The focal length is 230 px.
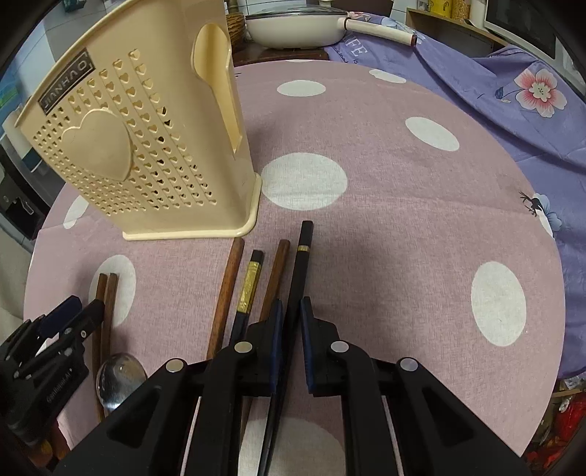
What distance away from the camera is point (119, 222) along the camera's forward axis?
14.6 centimetres

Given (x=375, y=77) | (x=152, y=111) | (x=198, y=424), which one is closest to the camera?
(x=198, y=424)

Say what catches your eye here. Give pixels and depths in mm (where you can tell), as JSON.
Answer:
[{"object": "black chopstick", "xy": [302, 264], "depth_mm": 138}, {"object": "holder", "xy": [138, 139], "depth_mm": 77}, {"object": "purple flower cloth", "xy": [512, 92]}, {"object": "shiny spoon", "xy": [119, 377]}, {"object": "brown chopstick", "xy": [274, 279], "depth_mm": 137}]

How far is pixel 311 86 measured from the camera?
27.1cm

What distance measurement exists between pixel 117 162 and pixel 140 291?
0.101m

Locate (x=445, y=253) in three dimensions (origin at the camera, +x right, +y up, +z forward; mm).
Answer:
(111, -5, 136)

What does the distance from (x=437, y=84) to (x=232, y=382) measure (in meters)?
0.640

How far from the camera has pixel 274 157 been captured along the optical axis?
0.194 meters

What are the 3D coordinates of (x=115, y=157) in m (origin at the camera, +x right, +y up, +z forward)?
(-0.092, 0.046, 0.083)

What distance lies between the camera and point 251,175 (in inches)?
6.26

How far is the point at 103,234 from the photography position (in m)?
0.175

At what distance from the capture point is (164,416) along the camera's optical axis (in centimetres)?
4.1

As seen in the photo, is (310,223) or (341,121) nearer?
(310,223)

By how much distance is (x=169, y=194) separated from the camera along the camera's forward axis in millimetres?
117

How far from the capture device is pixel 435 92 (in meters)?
0.363

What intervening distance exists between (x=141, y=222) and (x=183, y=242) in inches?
1.55

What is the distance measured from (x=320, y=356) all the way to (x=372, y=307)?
0.062 m

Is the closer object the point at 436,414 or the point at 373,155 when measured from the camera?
the point at 436,414
